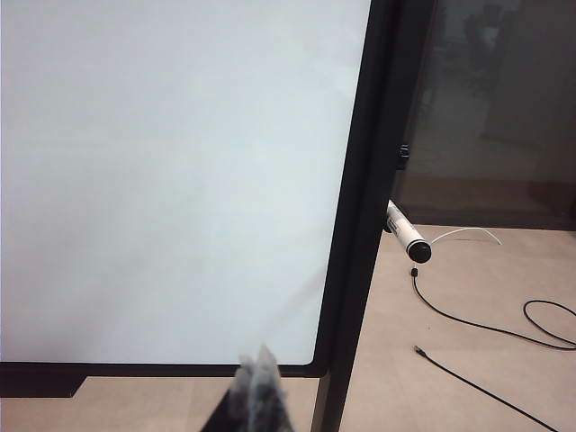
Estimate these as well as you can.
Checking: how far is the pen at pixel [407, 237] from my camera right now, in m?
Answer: Around 0.28 m.
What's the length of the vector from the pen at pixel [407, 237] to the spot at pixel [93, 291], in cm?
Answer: Approximately 26 cm.
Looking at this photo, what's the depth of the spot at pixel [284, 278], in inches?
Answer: 14 in.
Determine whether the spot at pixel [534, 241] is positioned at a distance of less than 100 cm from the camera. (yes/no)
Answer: No
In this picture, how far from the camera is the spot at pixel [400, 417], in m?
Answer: The spot at pixel [400, 417] sits about 1.12 m away.
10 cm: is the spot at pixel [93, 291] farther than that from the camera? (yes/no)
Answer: Yes
